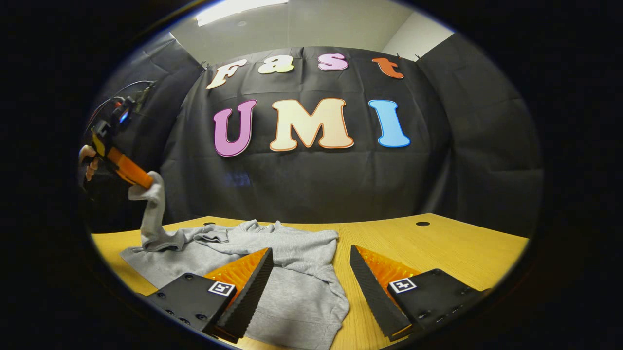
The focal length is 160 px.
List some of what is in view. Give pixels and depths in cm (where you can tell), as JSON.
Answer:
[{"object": "bench", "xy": [438, 243]}, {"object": "garment", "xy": [292, 272], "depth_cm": 23.6}]

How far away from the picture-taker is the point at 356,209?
0.64 metres

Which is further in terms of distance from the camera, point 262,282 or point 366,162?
point 366,162

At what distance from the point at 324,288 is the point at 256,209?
57.8 centimetres

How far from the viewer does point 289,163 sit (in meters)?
0.67

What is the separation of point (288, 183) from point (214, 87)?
944 mm

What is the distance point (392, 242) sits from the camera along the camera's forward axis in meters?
0.37

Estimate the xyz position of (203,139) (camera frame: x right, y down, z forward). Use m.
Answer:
(-0.636, -0.266, 0.728)

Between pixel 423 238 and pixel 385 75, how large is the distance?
94.0 cm

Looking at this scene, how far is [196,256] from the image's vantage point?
23.7 cm

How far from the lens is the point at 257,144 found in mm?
689

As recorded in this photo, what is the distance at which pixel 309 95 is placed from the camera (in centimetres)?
68.0

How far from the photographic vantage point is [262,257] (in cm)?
11.9

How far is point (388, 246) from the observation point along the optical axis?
350mm

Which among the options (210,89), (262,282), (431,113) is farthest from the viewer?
(210,89)

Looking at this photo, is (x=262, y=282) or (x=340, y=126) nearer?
(x=262, y=282)

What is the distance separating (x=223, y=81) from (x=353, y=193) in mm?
1144

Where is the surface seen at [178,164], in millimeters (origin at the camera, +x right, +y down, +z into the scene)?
(-874, -110, 741)
